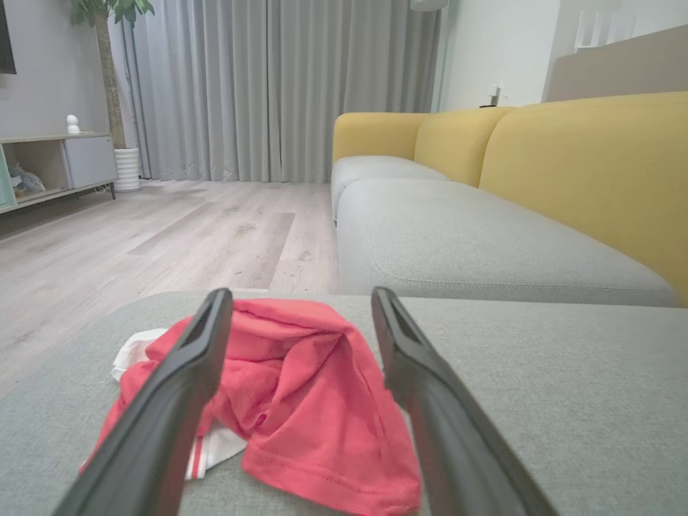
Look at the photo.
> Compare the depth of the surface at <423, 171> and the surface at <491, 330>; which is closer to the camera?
the surface at <491, 330>
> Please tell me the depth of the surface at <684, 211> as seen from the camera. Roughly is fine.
2 ft
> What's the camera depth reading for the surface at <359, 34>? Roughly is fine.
11 ft
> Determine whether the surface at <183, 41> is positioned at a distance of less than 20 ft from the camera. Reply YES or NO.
YES
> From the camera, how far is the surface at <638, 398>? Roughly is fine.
1 ft
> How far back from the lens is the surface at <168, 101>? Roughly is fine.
11 ft
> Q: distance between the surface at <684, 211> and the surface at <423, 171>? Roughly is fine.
4 ft
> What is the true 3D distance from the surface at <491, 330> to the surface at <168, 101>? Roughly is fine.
12 ft
